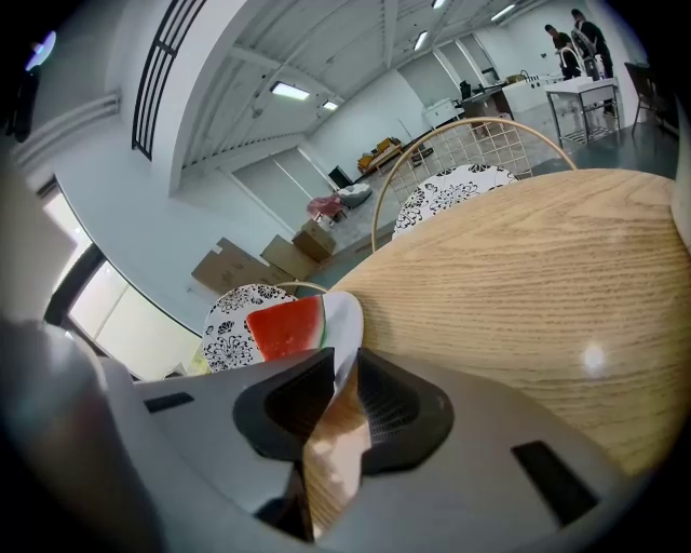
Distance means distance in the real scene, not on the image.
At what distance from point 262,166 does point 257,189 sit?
0.767 metres

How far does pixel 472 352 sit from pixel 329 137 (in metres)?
5.974

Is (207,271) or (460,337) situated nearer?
(460,337)

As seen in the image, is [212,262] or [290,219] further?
[290,219]

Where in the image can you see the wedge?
(286,327)

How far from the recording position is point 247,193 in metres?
2.551

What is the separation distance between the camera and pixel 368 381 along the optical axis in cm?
8.7

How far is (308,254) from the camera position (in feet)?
10.065

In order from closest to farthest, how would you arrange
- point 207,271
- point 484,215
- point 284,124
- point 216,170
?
point 484,215, point 207,271, point 216,170, point 284,124

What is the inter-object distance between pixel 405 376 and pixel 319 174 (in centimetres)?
571.3

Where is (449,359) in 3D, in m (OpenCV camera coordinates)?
(0.055, 0.046, 0.072)

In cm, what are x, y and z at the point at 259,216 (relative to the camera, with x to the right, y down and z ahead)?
(-152.7, -97.5, 264.0)

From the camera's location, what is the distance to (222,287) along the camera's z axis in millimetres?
1650

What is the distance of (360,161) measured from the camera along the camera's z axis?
4601 millimetres

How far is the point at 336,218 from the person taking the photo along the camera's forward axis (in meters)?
3.988

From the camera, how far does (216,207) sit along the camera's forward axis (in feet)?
6.700

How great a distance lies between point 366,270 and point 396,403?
13.1cm

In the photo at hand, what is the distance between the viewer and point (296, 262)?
2806 mm
